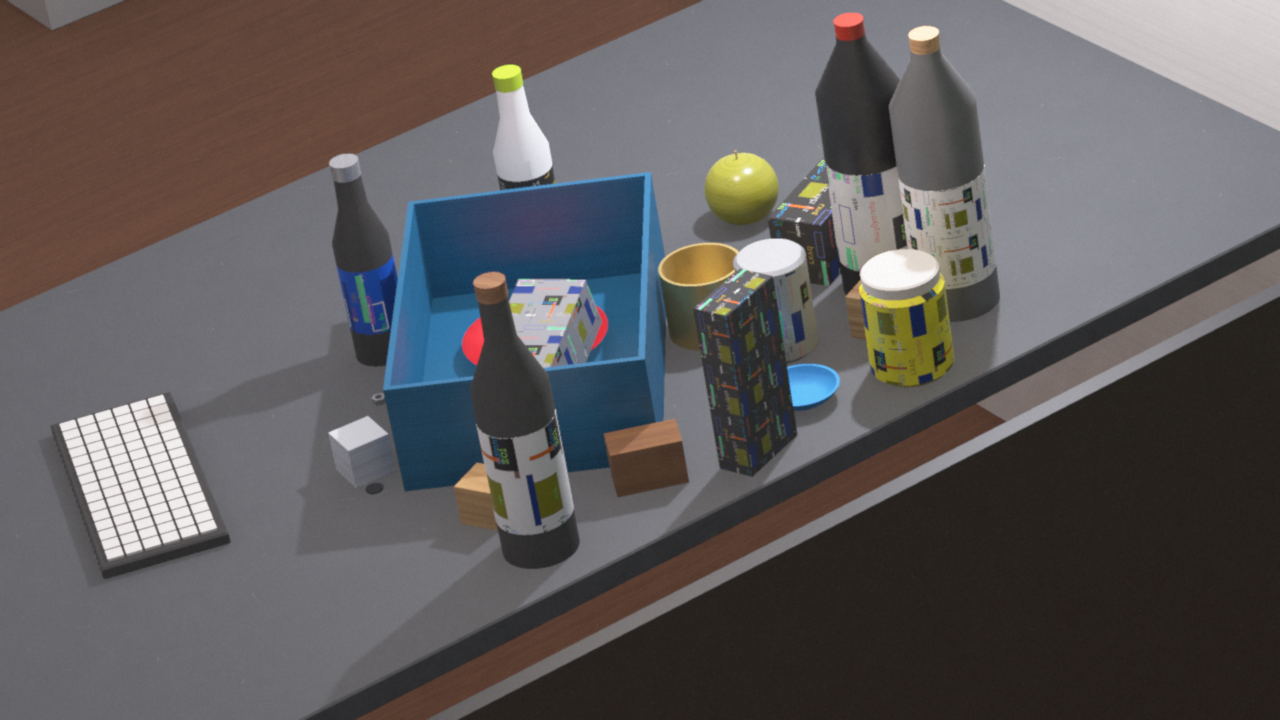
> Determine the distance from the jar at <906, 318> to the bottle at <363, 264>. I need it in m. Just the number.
0.58
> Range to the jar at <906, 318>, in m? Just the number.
4.17
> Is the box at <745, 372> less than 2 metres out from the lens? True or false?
False.
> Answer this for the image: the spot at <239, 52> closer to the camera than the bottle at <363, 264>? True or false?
False.
